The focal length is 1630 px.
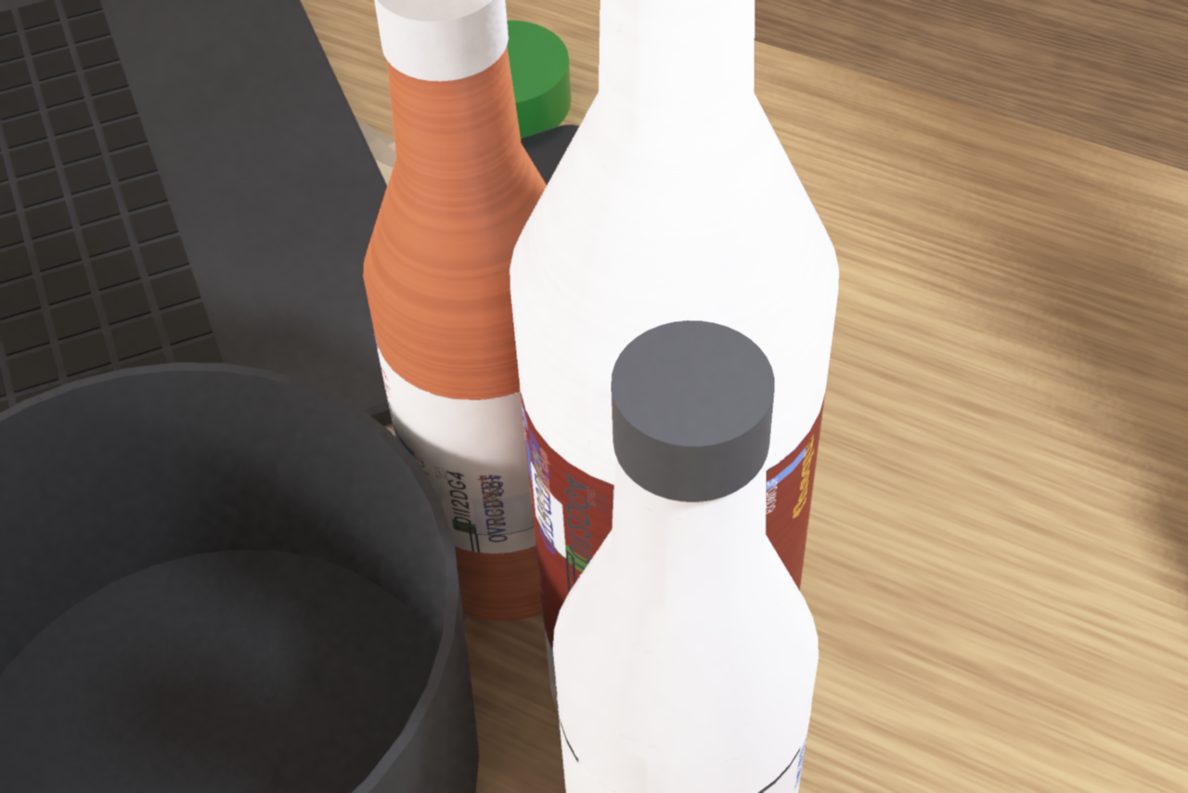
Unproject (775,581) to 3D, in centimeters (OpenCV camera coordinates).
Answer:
(3.8, 3.9, 34.2)

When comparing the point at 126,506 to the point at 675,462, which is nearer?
the point at 675,462

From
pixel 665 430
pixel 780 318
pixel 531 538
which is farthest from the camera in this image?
pixel 531 538

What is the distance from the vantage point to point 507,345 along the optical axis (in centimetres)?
43.0

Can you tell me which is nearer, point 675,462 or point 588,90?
point 675,462

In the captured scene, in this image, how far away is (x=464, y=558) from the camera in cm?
50.9

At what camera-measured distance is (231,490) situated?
52.5 cm

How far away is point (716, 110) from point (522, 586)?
234 mm

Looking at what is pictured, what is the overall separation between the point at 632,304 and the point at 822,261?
4.8cm

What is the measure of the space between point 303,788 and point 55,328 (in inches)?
8.40

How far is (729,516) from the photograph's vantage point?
30.8 centimetres

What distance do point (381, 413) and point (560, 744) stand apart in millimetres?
141

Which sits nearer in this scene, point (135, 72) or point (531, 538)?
point (531, 538)

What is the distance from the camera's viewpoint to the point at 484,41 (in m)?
0.374

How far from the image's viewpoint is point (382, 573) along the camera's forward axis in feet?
1.741

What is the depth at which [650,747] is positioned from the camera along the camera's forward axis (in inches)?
13.76

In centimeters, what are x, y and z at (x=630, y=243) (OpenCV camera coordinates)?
(0.8, -3.2, 33.9)

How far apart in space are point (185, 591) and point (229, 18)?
0.294 m

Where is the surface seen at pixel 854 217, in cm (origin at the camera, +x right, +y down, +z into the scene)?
(10.4, -7.1, 64.8)

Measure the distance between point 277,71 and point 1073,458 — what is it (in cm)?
36.6

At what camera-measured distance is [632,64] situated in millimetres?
315

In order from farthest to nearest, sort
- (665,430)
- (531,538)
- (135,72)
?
1. (135,72)
2. (531,538)
3. (665,430)

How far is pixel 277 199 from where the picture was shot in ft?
2.120
